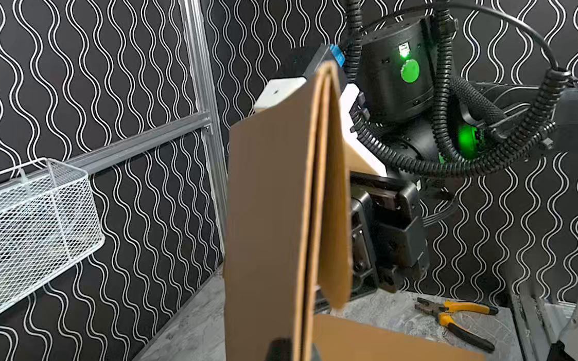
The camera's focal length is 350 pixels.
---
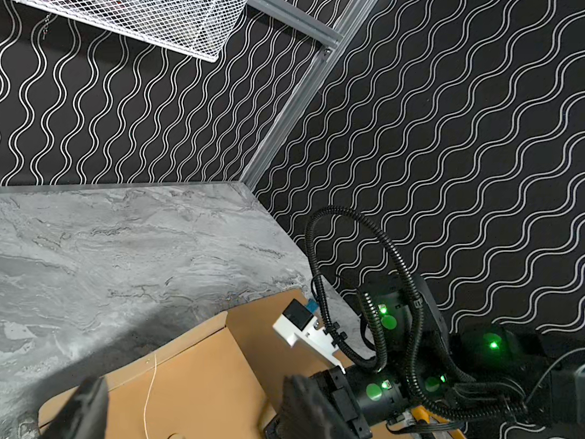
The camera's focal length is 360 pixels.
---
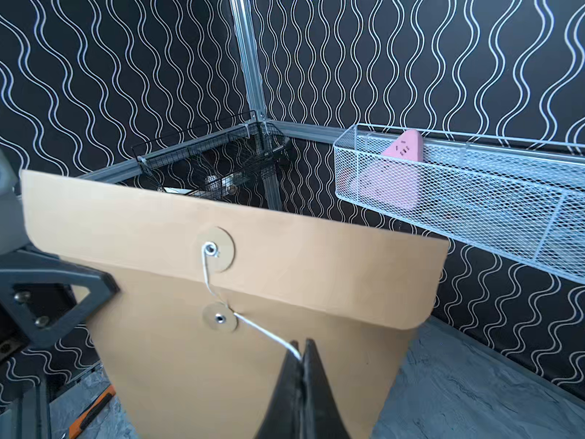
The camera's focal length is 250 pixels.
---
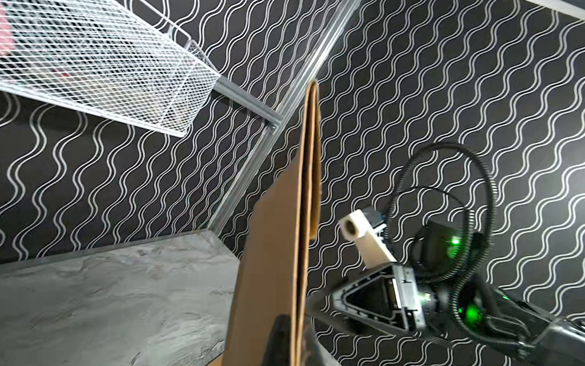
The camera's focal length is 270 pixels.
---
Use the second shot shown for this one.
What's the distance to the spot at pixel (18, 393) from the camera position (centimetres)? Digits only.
32.4
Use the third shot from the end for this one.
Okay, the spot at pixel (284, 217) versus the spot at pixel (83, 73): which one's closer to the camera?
spot at pixel (83, 73)
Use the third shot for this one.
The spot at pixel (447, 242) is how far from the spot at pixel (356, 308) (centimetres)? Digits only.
5.1
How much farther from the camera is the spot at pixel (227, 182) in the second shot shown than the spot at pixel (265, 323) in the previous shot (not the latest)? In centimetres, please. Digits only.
78.2
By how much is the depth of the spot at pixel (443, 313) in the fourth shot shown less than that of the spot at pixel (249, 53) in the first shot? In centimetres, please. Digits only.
53.3
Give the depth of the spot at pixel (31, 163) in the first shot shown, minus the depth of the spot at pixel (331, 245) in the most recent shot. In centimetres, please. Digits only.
-26.7
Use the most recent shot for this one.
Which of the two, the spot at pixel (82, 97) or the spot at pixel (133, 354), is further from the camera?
spot at pixel (133, 354)
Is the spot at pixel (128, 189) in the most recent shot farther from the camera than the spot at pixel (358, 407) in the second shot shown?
Yes.
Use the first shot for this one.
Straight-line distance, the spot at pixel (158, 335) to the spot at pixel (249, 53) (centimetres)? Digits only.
64.4
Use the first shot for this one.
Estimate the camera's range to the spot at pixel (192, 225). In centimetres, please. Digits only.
92.9
